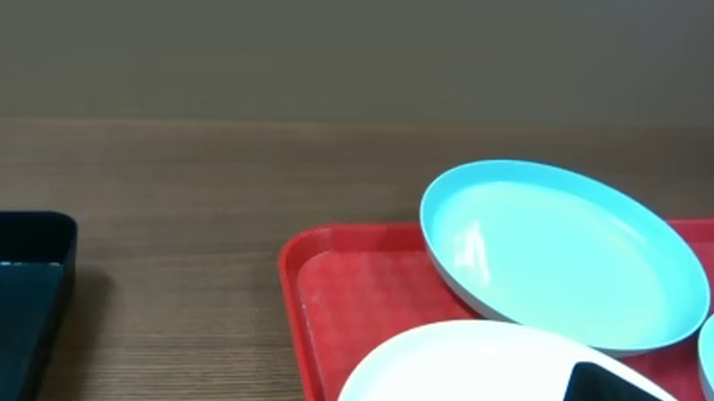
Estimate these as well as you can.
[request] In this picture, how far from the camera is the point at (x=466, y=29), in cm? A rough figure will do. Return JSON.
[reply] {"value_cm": 61}
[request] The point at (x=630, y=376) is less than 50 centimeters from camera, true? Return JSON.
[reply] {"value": true}
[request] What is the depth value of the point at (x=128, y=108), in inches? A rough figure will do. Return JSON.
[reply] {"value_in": 23}
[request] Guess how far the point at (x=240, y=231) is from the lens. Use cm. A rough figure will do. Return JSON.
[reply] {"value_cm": 43}
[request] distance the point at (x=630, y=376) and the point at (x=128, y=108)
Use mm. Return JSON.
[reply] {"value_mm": 490}
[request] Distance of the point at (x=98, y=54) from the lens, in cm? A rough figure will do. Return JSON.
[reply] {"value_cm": 54}
